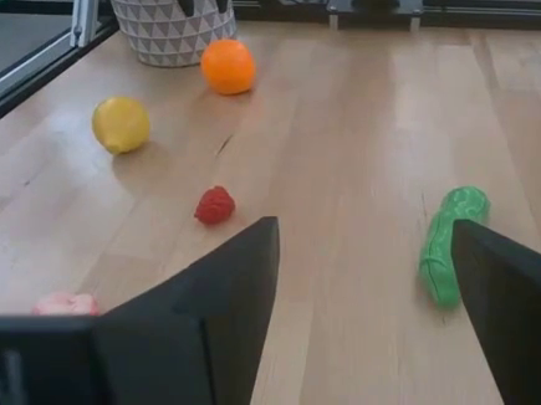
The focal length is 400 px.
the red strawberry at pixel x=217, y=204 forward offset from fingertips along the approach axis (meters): 0.15
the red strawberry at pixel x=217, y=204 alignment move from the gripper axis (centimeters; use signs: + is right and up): (-9, -6)
